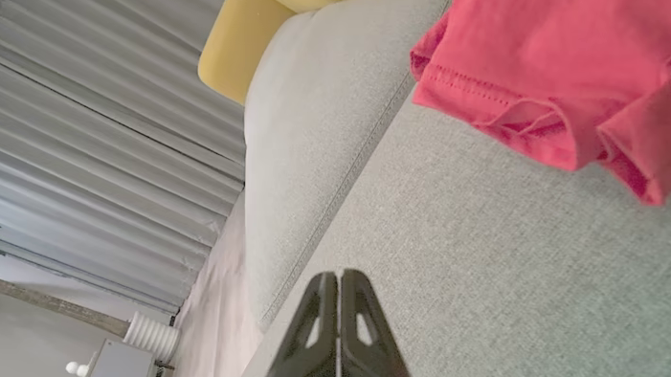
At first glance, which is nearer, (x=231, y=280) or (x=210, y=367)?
(x=210, y=367)

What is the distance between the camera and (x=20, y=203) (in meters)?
3.589

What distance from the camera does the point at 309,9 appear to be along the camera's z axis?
1.885 metres

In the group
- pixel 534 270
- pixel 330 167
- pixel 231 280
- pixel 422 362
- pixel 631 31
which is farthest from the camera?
pixel 231 280

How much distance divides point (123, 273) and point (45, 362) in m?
1.061

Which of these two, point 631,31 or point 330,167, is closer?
point 631,31

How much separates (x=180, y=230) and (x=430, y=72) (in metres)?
3.895

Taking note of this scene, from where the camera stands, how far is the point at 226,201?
384.6 centimetres

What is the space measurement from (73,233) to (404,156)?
13.165 feet

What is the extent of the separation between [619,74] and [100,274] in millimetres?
4280

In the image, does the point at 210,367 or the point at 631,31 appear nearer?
the point at 631,31

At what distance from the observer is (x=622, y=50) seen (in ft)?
0.457

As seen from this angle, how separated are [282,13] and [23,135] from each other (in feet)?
7.231

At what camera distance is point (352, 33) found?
80.7 cm

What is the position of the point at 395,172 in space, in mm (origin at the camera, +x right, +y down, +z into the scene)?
(43, -11, 339)

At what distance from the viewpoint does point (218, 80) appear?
2.818 metres

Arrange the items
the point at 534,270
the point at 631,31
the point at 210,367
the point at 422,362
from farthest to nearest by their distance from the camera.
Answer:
the point at 210,367, the point at 422,362, the point at 534,270, the point at 631,31

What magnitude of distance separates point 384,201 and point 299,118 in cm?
52.4

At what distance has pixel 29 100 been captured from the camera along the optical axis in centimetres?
341.7

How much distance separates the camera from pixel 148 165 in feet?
12.039

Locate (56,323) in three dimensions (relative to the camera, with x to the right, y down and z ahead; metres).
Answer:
(-1.969, 0.952, 3.216)

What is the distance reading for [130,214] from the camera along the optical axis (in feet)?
12.301

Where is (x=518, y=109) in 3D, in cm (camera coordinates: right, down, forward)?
(6.0, -2.6, 16.0)
